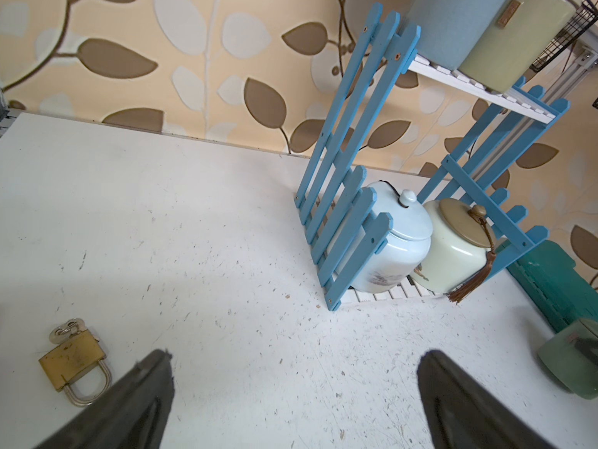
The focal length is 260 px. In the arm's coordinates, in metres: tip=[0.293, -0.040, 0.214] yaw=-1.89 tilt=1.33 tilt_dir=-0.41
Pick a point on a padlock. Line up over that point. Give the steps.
Padlock: at (73, 359)
Where the gripper would land: below the picture
Gap right in the picture ≈ -0.141 m
Gap up in the picture ≈ 0.053 m
Picture right, in the arm's axes = (cos(yaw), sin(yaw)) = (cos(-1.89), sin(-1.89)) = (-0.314, -0.949)
Picture up, in the arm's axes = (-sin(yaw), cos(yaw)) = (0.949, -0.314)
Move = gap right × picture right + gap up × picture up = -0.141 × (-0.314, -0.949) + 0.053 × (0.949, -0.314) = (0.095, 0.117) m
Target = tip + move = (0.293, -0.040) + (0.095, 0.117) = (0.388, 0.077) m
Length of the move = √(0.095² + 0.117²) = 0.151 m
Lined up before moving (within 0.02 m)? 0.151 ≥ 0.02, so no
